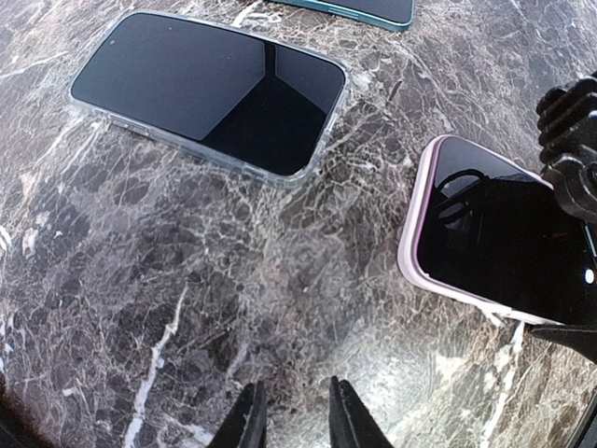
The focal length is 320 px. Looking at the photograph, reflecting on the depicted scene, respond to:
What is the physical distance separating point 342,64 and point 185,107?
8.8 centimetres

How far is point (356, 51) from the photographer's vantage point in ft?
0.54

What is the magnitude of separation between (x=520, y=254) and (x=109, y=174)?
0.21m

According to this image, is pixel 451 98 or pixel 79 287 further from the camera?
pixel 451 98

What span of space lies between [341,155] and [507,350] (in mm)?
132

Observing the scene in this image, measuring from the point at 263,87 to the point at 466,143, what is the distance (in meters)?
0.11

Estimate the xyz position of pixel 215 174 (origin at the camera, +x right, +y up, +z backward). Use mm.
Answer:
(-35, 24, -145)

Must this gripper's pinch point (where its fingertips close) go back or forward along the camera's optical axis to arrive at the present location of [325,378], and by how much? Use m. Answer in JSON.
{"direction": "forward", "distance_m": 0.034}

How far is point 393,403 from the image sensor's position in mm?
124

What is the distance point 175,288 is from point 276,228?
5.2 cm

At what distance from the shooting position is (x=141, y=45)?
150 mm

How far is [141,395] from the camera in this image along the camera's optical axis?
0.399 ft

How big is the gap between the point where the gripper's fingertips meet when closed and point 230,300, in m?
0.05

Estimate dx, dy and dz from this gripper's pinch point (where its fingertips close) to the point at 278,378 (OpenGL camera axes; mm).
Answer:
(-8, -11, -34)

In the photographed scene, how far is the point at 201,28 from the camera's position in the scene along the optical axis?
15.2 centimetres

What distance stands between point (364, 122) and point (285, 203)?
58 mm

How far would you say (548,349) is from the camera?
0.13 metres

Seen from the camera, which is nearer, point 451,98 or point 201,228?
point 201,228

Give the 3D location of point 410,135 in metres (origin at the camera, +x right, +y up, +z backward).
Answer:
(0.061, 0.046, -0.152)

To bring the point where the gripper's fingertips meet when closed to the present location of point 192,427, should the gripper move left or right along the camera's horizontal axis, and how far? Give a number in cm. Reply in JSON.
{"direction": "left", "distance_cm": 4.7}

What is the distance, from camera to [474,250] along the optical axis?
126 millimetres

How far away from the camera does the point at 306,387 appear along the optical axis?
4.94 inches

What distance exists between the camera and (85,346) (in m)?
0.12

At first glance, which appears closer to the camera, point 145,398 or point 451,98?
point 145,398

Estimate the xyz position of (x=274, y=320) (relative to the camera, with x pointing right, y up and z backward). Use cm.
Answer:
(-0.7, -4.0, -13.2)
